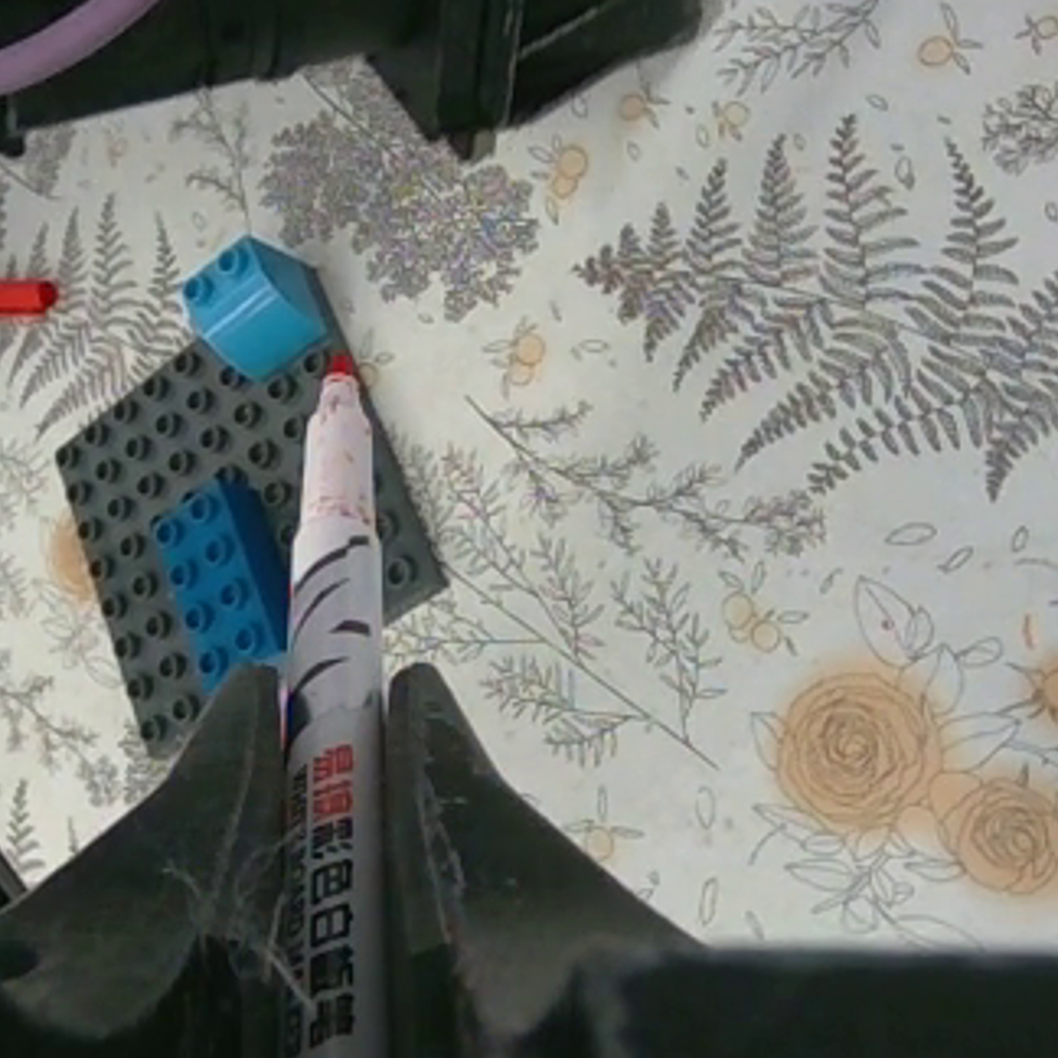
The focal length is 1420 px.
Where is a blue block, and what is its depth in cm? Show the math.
Pixel: (249, 305)
Endpoints: (215, 257), (299, 357)
Apparent span = √((299 − 215)² + (357 − 257)²) = 131 px
Physical span ≈ 4.3 cm
Depth = focal length × physical span ÷ apparent span = 1420 × 4.3 ÷ 131 = 46.6 cm
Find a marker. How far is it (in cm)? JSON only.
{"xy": [347, 595], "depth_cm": 14.3}
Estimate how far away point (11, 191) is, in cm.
59.5
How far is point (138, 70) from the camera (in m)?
0.32
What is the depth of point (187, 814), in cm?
9.7
